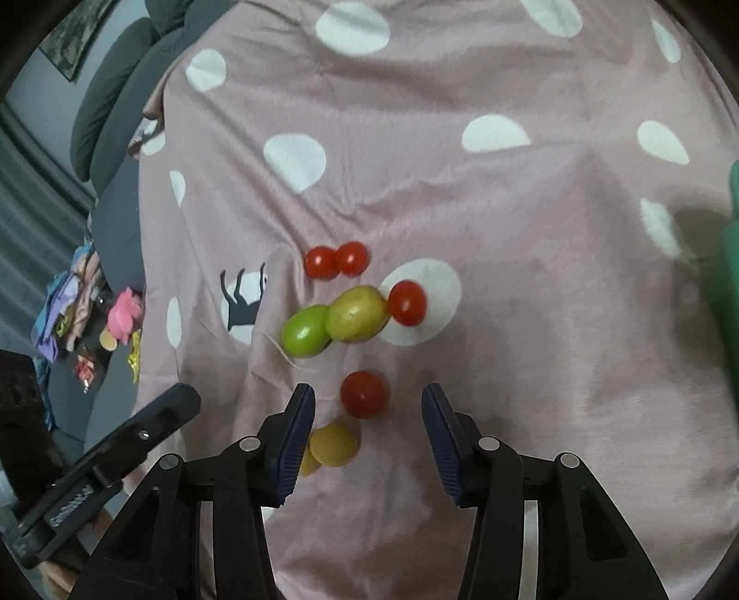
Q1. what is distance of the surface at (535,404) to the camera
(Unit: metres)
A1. about 0.121 metres

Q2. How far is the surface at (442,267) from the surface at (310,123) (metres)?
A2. about 0.202 metres

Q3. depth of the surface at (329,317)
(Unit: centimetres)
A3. about 19.3 centimetres

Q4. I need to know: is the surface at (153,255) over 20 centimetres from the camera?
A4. yep

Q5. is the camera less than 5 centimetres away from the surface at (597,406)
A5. nope

